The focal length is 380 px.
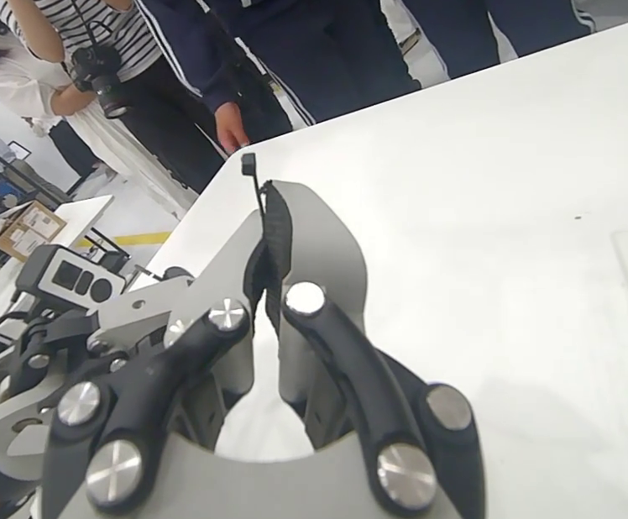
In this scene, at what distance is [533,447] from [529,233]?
0.436 feet

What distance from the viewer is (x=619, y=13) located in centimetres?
122.1

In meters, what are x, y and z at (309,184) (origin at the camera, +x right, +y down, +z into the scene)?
(-0.007, -0.099, 0.469)

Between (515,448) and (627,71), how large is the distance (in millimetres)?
296

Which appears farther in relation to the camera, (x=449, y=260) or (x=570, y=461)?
(x=449, y=260)

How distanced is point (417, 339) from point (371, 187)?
180 millimetres

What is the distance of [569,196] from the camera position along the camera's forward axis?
26.4cm

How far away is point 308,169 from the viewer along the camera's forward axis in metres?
0.492

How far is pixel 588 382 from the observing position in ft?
0.677

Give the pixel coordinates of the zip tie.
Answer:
(256, 184)

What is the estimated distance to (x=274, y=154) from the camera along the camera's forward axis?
22.72 inches

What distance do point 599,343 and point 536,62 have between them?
290mm

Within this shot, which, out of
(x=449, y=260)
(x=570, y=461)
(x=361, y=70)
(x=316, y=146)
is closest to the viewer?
(x=570, y=461)

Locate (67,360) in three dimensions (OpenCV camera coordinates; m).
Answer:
(-0.124, 0.049, 0.190)

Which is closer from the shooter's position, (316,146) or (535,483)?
(535,483)

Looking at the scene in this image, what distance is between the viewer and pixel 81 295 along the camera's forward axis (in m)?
0.274

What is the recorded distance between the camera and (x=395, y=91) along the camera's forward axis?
90.4cm

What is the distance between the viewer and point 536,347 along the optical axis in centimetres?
22.8
